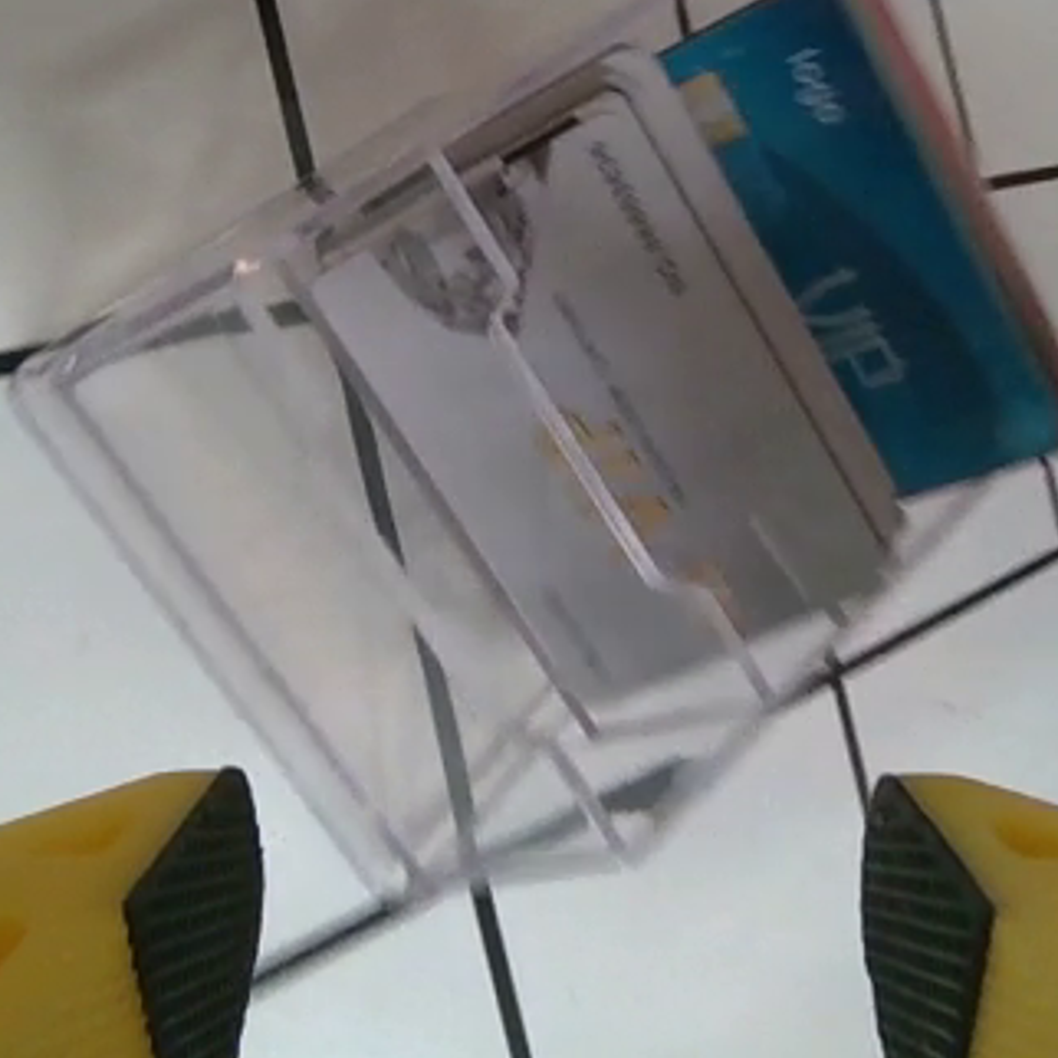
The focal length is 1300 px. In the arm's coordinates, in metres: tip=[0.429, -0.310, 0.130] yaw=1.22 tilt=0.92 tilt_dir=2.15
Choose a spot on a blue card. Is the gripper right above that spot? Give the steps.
Blue card: at (865, 221)
Where the gripper would land: (39, 747)
Gap right in the picture ≈ 0.095 m
Gap up in the picture ≈ 0.079 m
Picture right, in the arm's axes = (cos(yaw), sin(yaw)) = (cos(1.22), sin(1.22)) = (0.344, 0.939)
Picture up, in the arm's axes = (-sin(yaw), cos(yaw)) = (-0.939, 0.344)
Move = gap right * picture right + gap up * picture up = 0.095 * (0.344, 0.939) + 0.079 * (-0.939, 0.344) = (-0.042, 0.116) m
Target = tip + move = (0.429, -0.310) + (-0.042, 0.116) = (0.387, -0.194) m
Length of the move = sqrt((-0.042)^2 + 0.116^2) = 0.123 m
Lined up (within 0.02 m)? 0.123 >= 0.02, so no
